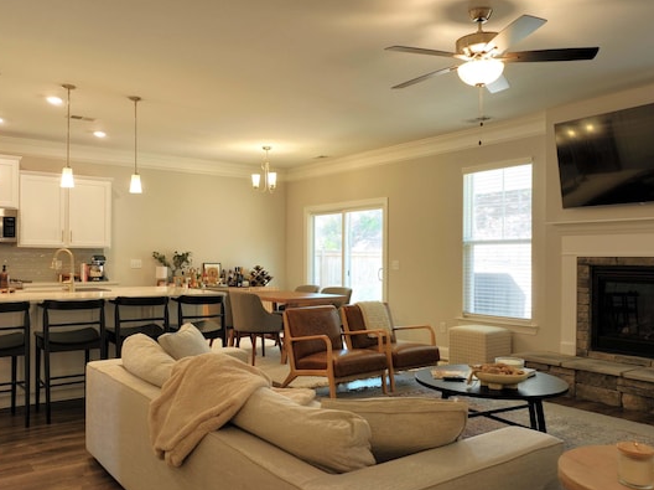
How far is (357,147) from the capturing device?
24.3 feet

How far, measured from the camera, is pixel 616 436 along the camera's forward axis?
3882 millimetres

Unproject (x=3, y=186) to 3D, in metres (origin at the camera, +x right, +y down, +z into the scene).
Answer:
(-3.87, -0.70, 6.31)

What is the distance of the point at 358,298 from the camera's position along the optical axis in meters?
8.06

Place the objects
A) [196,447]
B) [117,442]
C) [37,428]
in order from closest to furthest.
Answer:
[196,447]
[117,442]
[37,428]

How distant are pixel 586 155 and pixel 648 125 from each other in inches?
22.7

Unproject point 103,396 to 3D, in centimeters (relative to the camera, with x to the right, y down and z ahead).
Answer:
(-124, 84, 294)

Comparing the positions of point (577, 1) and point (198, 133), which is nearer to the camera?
point (577, 1)

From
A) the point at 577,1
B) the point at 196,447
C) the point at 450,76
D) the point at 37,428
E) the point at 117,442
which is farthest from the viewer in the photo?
the point at 450,76

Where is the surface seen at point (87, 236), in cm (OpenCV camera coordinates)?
(-313, -11, 693)

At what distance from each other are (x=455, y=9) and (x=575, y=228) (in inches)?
118

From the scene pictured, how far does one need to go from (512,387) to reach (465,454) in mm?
1782

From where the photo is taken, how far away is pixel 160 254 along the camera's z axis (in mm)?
7876

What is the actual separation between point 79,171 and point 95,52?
12.4 ft

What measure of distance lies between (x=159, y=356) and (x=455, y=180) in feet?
15.9

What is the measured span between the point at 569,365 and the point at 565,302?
0.77m

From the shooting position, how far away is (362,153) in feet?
25.6

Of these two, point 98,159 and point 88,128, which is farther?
point 98,159

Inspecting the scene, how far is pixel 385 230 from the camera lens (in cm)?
755

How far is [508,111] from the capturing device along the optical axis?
5.70 meters

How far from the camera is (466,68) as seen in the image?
3.20 m

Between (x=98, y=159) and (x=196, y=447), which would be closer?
(x=196, y=447)

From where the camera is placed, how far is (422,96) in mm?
5097
